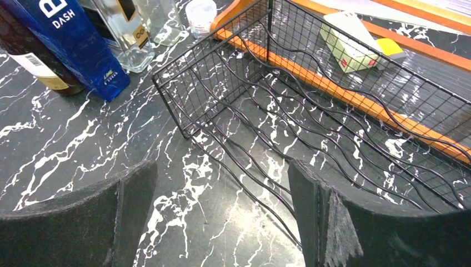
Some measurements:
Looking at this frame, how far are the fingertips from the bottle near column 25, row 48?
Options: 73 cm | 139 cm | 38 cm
38 cm
